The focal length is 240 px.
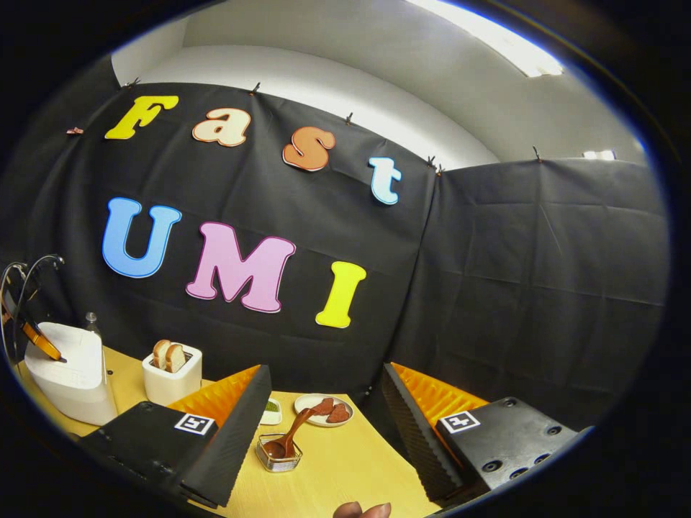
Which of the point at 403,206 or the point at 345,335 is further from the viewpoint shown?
the point at 403,206

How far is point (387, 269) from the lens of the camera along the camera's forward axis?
1023 millimetres

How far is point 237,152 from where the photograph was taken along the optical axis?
754mm

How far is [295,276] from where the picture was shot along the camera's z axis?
0.85 metres

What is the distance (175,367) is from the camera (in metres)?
0.41

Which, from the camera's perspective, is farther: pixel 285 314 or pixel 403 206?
pixel 403 206

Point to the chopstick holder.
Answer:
(278, 452)

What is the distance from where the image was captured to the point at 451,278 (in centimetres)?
92.9

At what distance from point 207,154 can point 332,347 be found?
3.393ft

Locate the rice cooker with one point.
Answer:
(70, 378)

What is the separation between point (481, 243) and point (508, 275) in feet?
0.68

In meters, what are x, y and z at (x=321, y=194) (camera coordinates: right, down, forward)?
(-0.095, -0.301, 0.913)

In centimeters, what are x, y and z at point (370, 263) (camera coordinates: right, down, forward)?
(10.7, 2.3, 98.7)

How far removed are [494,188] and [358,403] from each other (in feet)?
4.48

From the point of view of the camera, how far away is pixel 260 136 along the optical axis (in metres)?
0.79

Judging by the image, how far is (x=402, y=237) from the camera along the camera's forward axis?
1.08m

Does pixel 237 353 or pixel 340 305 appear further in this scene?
pixel 340 305

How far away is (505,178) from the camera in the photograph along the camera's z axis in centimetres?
85.1

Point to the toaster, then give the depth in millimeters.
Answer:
(173, 373), 377 millimeters

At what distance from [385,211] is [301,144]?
20.31 inches
